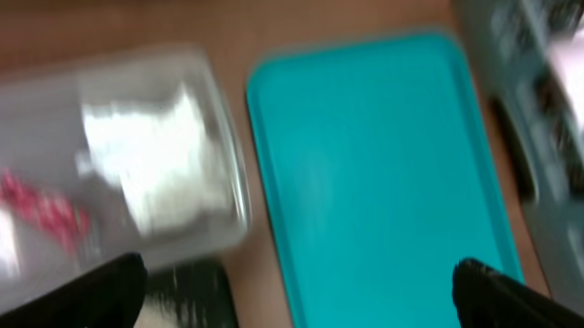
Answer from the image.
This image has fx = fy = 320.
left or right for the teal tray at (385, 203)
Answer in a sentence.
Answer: In this image, the teal tray at (385, 203) sits on the gripper's right.
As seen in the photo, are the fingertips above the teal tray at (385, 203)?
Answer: No.
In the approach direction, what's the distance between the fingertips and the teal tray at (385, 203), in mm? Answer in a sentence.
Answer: Only counting the approach direction, the teal tray at (385, 203) is forward of the fingertip plane by 280 mm.
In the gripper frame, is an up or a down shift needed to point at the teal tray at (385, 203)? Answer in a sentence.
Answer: For pointing at the teal tray at (385, 203), the required vertical shift in gripper coordinates is down.
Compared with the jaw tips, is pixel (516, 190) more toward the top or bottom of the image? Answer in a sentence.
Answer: Pixel (516, 190) is closer to the top edge than the jaw tips.
